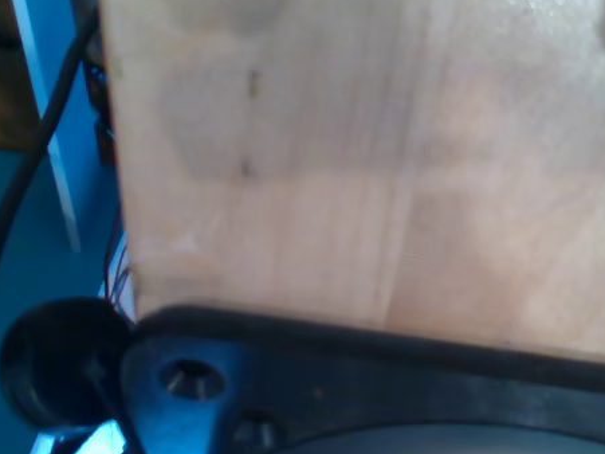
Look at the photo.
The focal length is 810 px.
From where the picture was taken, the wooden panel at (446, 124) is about 0.101 metres away.
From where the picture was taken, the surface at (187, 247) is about 0.121 metres away.
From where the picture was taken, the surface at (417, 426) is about 0.139 metres away.
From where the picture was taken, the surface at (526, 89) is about 0.096 metres away.
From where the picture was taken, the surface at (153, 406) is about 0.142 metres away.
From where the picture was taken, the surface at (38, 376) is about 0.134 metres away.
